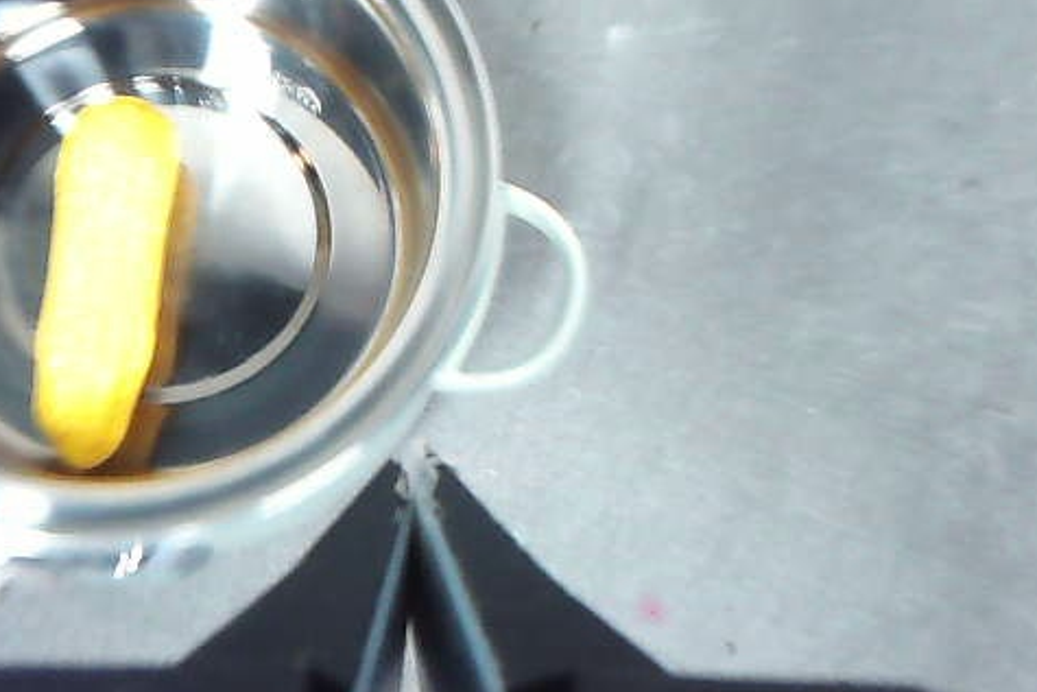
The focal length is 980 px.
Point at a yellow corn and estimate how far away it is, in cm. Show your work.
Location: (116, 160)
Endpoints: (46, 274), (163, 290)
Apparent size = √((163 - 46)² + (290 - 274)²) = 118 px
True size ≈ 3.8 cm
Distance = focal length · true size / apparent size = 980 · 3.8 / 118 = 31.6 cm
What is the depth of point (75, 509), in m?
0.28
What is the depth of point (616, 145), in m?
0.47
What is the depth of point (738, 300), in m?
0.46
